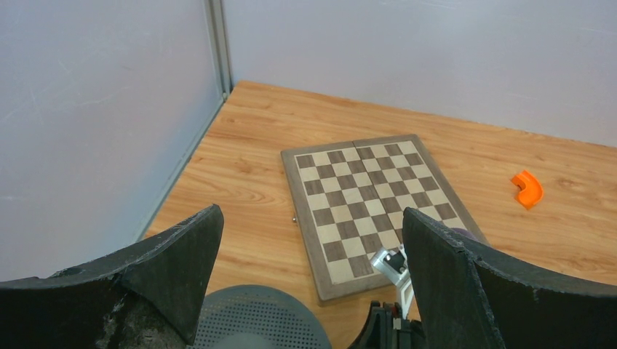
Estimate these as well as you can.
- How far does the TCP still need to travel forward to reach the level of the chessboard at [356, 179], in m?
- about 0.267 metres
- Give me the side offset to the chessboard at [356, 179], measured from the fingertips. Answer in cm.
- right 7.6 centimetres
